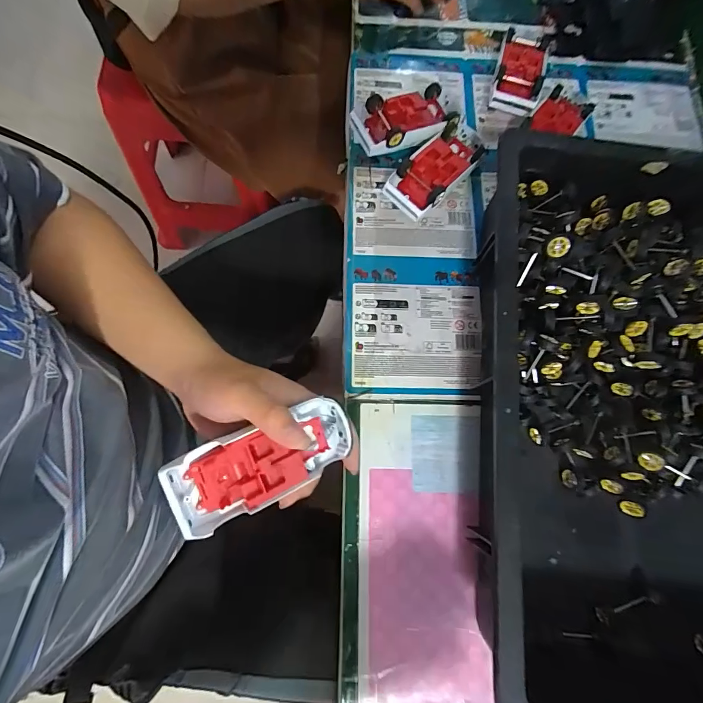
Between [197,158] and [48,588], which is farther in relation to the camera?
[197,158]

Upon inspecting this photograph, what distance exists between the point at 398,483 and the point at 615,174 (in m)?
0.355

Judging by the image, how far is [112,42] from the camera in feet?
1.967

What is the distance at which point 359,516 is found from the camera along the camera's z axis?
13.41 inches

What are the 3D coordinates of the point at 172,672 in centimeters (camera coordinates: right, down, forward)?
(-18.1, 32.6, 38.4)

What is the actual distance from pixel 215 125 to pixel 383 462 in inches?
24.91

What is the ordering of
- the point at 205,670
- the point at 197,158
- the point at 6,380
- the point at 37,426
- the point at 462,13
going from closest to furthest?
the point at 6,380, the point at 37,426, the point at 205,670, the point at 462,13, the point at 197,158

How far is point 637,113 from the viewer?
466 mm

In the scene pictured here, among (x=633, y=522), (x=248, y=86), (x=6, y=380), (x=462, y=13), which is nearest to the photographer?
(x=6, y=380)

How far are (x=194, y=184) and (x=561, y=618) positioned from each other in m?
1.410

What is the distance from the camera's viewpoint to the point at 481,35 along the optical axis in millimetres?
486

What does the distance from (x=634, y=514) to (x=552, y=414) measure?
0.099 meters

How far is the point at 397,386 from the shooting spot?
0.370 meters

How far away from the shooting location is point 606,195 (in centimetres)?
37.8

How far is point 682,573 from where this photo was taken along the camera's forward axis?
0.338 m

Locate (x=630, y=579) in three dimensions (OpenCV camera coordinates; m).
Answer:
(0.247, 0.202, 0.333)

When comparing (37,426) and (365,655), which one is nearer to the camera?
(37,426)

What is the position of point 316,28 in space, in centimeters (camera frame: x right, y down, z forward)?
(-6.2, -59.6, 69.1)

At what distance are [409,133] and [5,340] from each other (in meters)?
0.396

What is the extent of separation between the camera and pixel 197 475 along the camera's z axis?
0.844 feet

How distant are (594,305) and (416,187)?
0.210m

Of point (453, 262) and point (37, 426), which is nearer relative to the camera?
point (37, 426)

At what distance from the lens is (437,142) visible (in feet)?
1.329
